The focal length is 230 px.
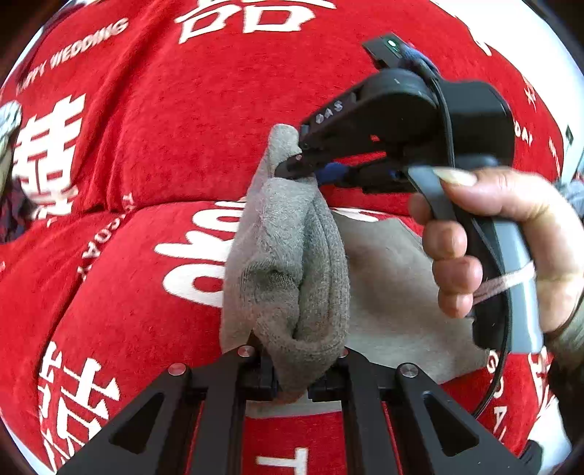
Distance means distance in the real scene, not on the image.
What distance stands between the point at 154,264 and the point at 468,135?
1.073 feet

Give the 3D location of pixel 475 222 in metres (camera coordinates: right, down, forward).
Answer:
(0.084, -0.012, 0.079)

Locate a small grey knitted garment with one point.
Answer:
[288,263]

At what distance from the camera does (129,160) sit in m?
0.29

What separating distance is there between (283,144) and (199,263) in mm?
174

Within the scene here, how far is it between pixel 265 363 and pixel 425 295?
0.25 m

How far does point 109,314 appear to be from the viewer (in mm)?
187

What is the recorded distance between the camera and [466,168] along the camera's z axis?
3.31 inches

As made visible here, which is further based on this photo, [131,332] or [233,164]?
[233,164]

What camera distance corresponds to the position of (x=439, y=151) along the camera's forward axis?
0.09 metres

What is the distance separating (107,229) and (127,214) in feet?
0.19

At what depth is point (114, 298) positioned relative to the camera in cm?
20.5

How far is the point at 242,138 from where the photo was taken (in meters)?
0.29

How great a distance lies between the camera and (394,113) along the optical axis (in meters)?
0.09

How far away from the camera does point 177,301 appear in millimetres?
216

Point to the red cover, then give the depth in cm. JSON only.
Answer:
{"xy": [146, 146], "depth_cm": 28.1}

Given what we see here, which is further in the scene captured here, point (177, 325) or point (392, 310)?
point (392, 310)

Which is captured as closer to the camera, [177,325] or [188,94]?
[177,325]

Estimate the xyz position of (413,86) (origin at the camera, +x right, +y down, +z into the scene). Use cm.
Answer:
(5.3, -7.2, 7.0)
